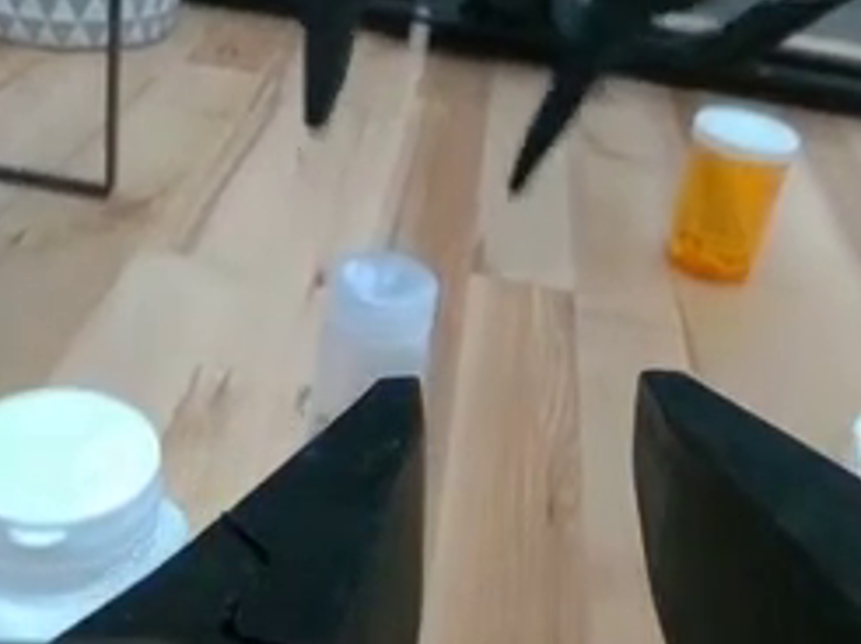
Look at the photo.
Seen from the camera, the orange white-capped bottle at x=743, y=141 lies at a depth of forty-seven centimetres.
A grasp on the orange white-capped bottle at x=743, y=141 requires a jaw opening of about four centimetres.
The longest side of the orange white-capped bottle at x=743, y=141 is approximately seven centimetres.
